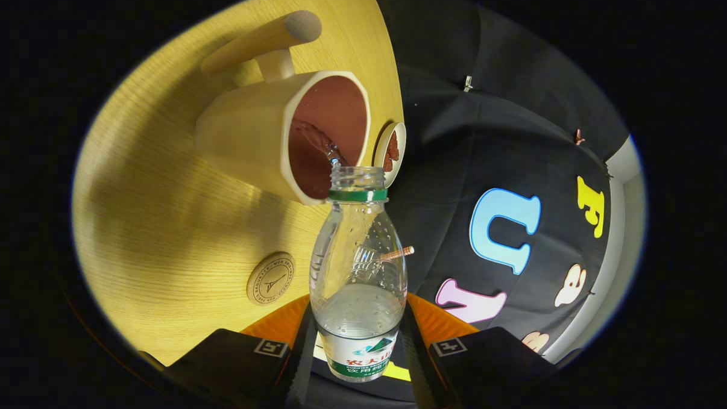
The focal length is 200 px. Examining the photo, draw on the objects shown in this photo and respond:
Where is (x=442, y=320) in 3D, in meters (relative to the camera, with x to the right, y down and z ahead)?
(0.045, 0.075, 0.087)

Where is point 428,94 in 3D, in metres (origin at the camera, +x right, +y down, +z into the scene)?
(0.295, -0.588, 0.740)

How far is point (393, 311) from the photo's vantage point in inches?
3.74

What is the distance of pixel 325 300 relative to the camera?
3.70 inches

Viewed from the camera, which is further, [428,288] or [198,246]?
[428,288]

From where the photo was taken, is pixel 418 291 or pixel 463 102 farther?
pixel 463 102

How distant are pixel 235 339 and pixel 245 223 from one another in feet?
0.39

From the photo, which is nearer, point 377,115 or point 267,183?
point 267,183

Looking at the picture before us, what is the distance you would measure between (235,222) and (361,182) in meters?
0.12

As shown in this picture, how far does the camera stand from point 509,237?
536 millimetres

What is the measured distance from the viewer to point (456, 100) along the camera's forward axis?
2.306 ft

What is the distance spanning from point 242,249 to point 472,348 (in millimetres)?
189

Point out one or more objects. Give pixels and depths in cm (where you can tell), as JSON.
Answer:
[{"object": "cup", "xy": [260, 135], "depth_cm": 5.6}, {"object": "bottle", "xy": [357, 274], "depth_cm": 9.1}, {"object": "table", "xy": [170, 232]}]

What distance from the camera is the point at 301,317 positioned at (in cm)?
9.6

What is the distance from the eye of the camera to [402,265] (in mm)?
103

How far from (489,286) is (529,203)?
0.38 m

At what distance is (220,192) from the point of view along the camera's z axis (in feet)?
0.40

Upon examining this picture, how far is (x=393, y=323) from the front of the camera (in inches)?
3.75
